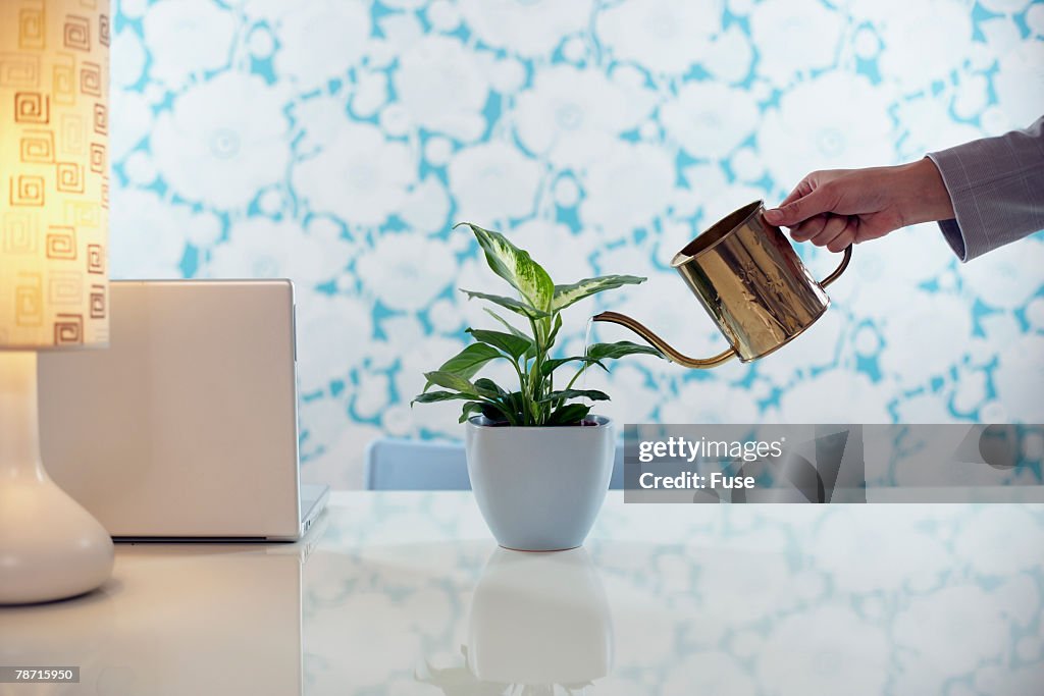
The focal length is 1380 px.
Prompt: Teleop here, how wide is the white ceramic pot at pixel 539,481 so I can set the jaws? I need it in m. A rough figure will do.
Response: roughly 0.13 metres

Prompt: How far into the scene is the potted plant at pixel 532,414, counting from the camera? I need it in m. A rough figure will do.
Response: roughly 1.29 metres

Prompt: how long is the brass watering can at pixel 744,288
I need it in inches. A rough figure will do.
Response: roughly 10 inches

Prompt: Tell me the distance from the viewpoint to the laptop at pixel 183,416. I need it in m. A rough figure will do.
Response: roughly 1.29 metres

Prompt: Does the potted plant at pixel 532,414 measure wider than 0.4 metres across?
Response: no

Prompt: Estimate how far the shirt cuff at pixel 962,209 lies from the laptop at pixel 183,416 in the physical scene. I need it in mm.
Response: roughly 804 millimetres

